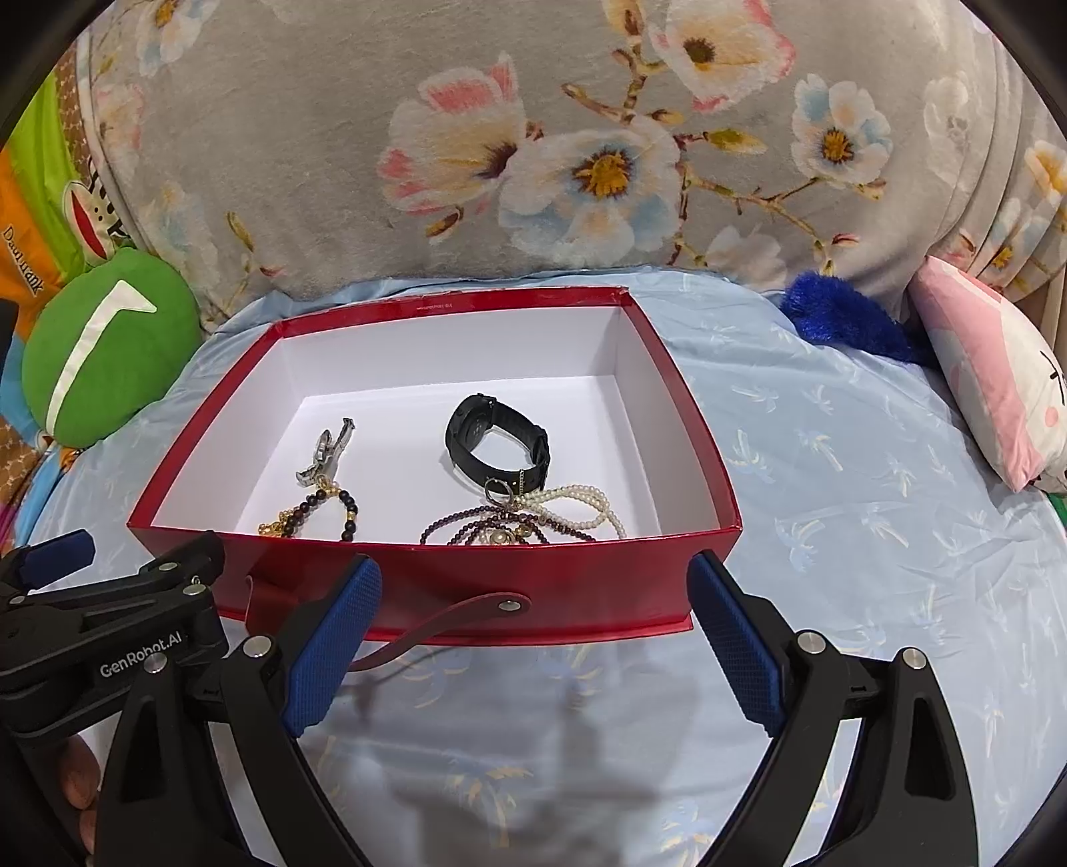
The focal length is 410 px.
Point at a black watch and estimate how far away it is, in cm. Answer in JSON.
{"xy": [479, 413], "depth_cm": 29.6}
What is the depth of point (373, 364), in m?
0.360
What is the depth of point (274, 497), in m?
0.282
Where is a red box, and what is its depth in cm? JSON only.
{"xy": [575, 359], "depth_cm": 36.8}
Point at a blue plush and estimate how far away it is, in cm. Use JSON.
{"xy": [827, 311], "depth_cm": 38.8}
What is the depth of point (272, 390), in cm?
32.3
